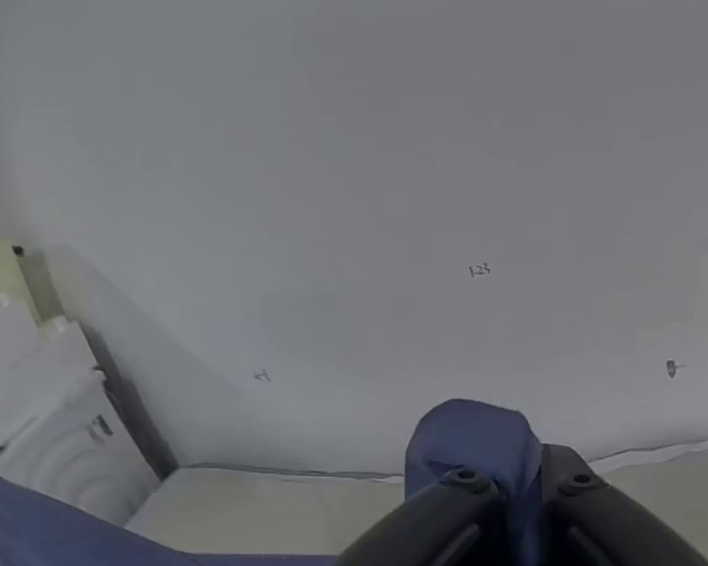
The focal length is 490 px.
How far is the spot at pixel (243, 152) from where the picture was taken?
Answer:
Looks like 102.4 cm.
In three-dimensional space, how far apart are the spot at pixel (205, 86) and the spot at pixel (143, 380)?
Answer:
Around 93.0 cm, point to point.
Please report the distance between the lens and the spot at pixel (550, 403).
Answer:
95.2 cm.
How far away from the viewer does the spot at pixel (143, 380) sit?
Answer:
That's 150.0 cm.
